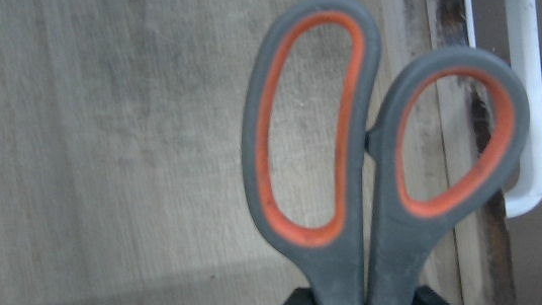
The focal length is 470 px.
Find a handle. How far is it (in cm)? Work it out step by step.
Pixel: (327, 251)
Endpoints: (243, 172), (361, 179)
Size in pixels = √((361 - 243)² + (179 - 172)²) = 118 px
Real size ≈ 3.6 cm
Distance from the camera = focal length × real size / size in pixels = 470 × 3.6 / 118 = 14.3 cm
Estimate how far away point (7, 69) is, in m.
0.215
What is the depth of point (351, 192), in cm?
13.9
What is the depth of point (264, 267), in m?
0.236
